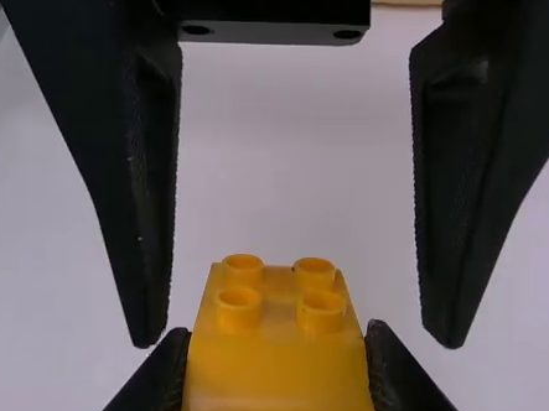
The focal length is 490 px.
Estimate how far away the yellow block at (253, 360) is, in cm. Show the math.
Physical span ≈ 3.1 cm
Endpoints: (187, 360), (364, 360)
Span in pixels = 364 − 187 = 177 px
Distance = focal length × physical span / span in pixels = 490 × 3.1 / 177 = 8.6 cm
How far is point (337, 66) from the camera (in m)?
0.406
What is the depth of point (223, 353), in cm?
8.4
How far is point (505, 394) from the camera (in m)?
0.267
